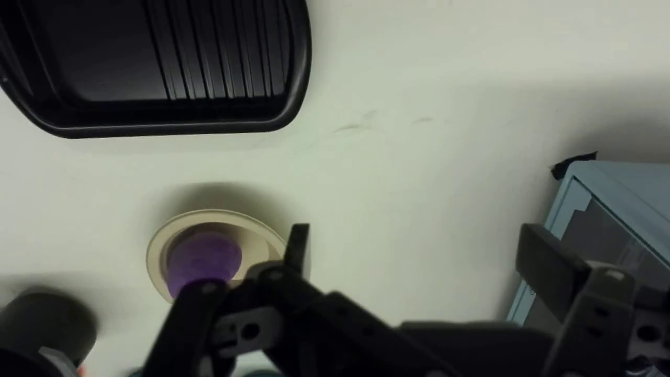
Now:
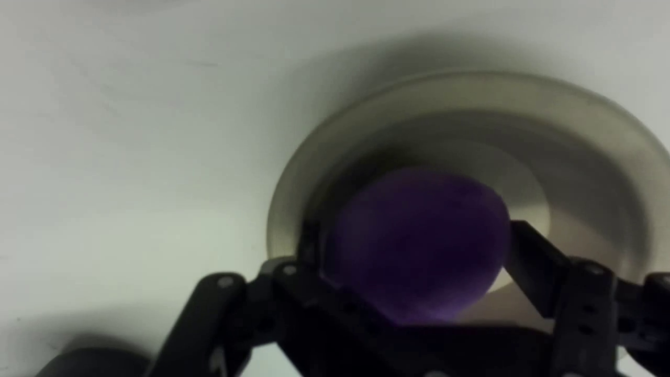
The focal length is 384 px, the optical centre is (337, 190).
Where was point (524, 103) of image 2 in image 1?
[234, 222]
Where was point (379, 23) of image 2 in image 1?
[198, 176]
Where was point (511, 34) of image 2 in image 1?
[248, 187]
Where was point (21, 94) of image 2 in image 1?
[27, 174]
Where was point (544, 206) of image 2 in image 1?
[267, 247]
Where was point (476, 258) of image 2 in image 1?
[224, 268]
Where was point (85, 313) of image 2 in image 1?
[39, 274]
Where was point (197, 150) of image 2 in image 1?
[115, 208]
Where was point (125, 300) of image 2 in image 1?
[66, 269]
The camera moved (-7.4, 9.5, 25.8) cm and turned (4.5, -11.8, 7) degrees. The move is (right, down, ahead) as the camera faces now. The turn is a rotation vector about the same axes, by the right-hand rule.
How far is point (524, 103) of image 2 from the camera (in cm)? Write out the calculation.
Match in image 1: (234, 222)
Lens distortion: small
Without the rotation = (234, 222) rotated by (-4.5, 11.8, -7) degrees = (321, 258)
Disparity in x = 321 - 524 = -203 px
Pixels from centre = 321 - 337 = -16 px
Depth = (focal length × move right - pixels from centre × move ahead) / disparity = (384 × (-7.4) - (-16) × 25.8) / (-203) = (-2841.6 - (-412.8)) / (-203) = -2428.8 / (-203) = 12.0 cm
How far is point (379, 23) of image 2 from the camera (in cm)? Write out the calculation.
Match in image 1: (198, 176)
Lens distortion: small
Without the rotation = (198, 176) rotated by (-4.5, 11.8, -7) degrees = (283, 218)
Disparity in y = 218 - 23 = 195 px
Pixels from centre = 218 - 190 = 28 px
Depth = (focal length × move down - pixels from centre × move ahead) / disparity = (384 × 9.5 - 28 × 25.8) / 195 = (3648 - 722.4) / 195 = 2925.6 / 195 = 15.0 cm
